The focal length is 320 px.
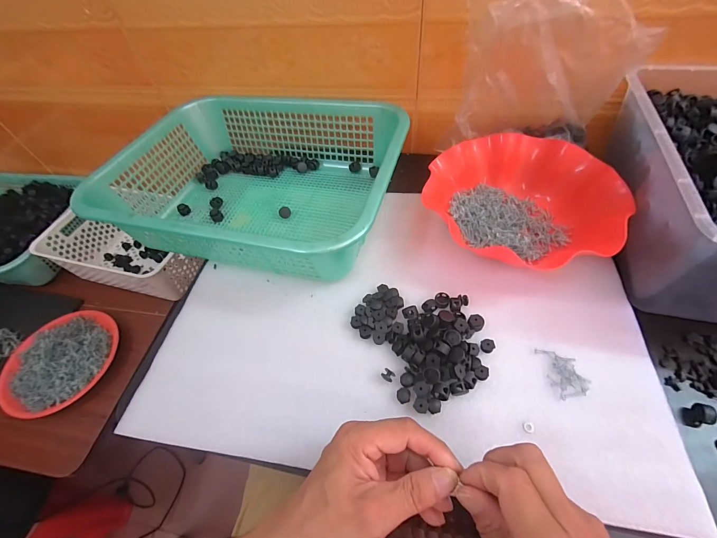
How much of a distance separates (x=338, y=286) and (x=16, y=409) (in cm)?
59.5

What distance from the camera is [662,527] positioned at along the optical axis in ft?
0.815

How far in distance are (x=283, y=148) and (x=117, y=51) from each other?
0.334m

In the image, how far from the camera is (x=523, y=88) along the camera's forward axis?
0.411 meters

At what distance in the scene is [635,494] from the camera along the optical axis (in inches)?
10.26

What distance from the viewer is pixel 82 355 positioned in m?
0.582

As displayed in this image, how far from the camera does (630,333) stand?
34.1 cm

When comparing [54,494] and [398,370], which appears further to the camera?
[54,494]

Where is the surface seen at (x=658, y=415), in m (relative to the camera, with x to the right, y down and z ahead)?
(0.271, 0.133, 0.292)

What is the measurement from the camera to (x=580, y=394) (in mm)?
307

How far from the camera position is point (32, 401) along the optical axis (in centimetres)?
53.9

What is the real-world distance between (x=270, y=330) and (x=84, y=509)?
0.884 m

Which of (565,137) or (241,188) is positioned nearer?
(565,137)

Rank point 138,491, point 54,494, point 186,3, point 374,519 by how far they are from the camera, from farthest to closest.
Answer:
point 138,491, point 54,494, point 186,3, point 374,519

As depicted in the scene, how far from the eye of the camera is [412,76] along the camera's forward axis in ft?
1.551

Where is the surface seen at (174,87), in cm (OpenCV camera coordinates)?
(-32.9, -32.3, 57.8)

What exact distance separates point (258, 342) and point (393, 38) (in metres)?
0.435

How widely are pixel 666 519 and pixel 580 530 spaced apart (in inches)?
5.62

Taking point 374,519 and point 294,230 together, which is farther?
point 294,230

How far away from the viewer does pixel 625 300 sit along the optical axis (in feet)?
1.185

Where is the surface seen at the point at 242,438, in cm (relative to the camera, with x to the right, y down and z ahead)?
(-11.2, 16.3, 31.1)

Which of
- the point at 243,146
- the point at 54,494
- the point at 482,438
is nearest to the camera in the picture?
the point at 482,438

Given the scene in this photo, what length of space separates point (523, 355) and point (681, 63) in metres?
0.414
